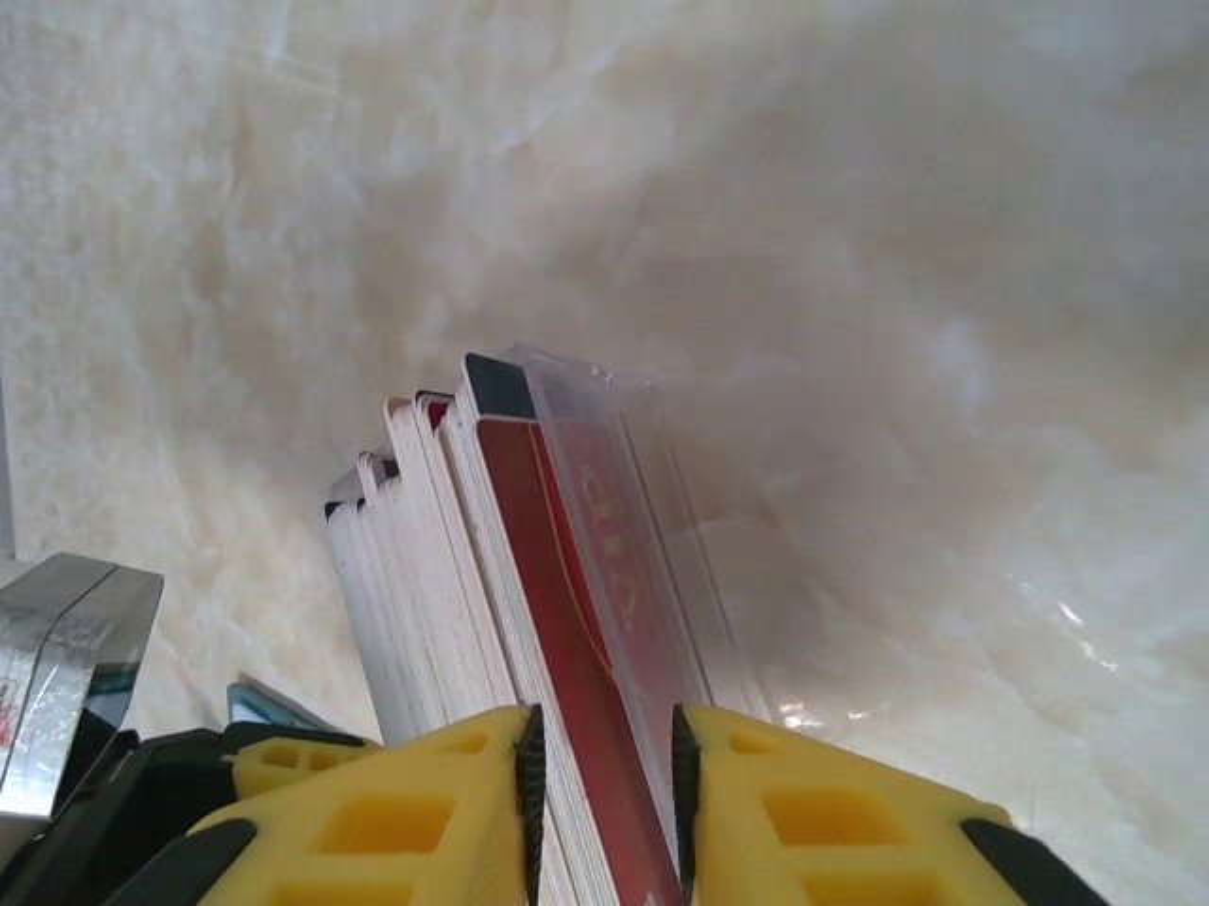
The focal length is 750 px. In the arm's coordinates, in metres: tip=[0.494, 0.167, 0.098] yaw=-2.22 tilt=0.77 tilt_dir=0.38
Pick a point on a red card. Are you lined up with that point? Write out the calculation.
Red card: pixel (558, 623)
Spot straight below the gripper: (858, 601)
Error right in the picture: about -0.026 m
Error up in the picture: about 0.006 m (measured in the arm's xy plane; from this camera angle, the point appears below the landing spot)
Picture right, in the arm's axes = (cos(yaw), sin(yaw)) = (cos(-2.22), sin(-2.22)) = (-0.605, -0.797)
Picture up, in the arm's axes = (-sin(yaw), cos(yaw)) = (0.797, -0.605)
Move = error right * picture right + error up * picture up = -0.026 * (-0.605, -0.797) + 0.006 * (0.797, -0.605) = (0.021, 0.017) m
New position = tip + move = (0.494, 0.167) + (0.021, 0.017) = (0.515, 0.184) m
Distance to move = sqrt(0.021^2 + 0.017^2) = 0.027 m
Lined up (within 0.02 m)? 0.027 >= 0.02, so no
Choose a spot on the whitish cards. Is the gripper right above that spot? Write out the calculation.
Whitish cards: pixel (407, 567)
Spot straight below the gripper: (858, 601)
Error right in the picture: about -0.064 m
Error up in the picture: about 0.010 m
Picture right, in the arm's axes = (cos(yaw), sin(yaw)) = (cos(-2.22), sin(-2.22)) = (-0.605, -0.797)
Picture up, in the arm's axes = (-sin(yaw), cos(yaw)) = (0.797, -0.605)
Move = error right * picture right + error up * picture up = -0.064 * (-0.605, -0.797) + 0.010 * (0.797, -0.605) = (0.047, 0.045) m
New position = tip + move = (0.494, 0.167) + (0.047, 0.045) = (0.541, 0.212) m
Distance to move = sqrt(0.047^2 + 0.045^2) = 0.065 m
Lined up (within 0.02 m)? 0.065 >= 0.02, so no
